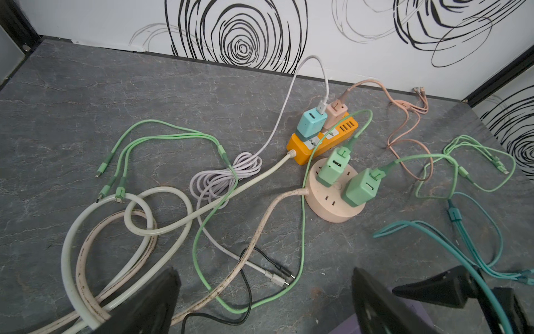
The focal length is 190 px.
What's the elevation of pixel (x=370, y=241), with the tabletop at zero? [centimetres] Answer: 0.0 centimetres
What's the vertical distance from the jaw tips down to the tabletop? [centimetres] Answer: 17.0 centimetres
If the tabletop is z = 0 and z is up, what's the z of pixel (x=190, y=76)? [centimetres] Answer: 0.0 centimetres
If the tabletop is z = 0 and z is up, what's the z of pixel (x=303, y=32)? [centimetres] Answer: 7.3 centimetres
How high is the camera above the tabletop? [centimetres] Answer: 27.5 centimetres
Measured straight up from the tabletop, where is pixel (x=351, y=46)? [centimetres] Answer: 6.5 centimetres
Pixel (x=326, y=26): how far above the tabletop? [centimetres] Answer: 9.3 centimetres
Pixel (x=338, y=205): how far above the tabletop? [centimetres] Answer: 2.9 centimetres
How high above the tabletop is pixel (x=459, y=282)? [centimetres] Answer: 10.3 centimetres
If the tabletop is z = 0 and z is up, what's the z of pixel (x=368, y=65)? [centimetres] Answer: 3.2 centimetres
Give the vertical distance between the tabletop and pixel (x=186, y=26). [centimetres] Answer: 4.0 centimetres
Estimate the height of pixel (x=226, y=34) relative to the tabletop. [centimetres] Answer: 3.9 centimetres
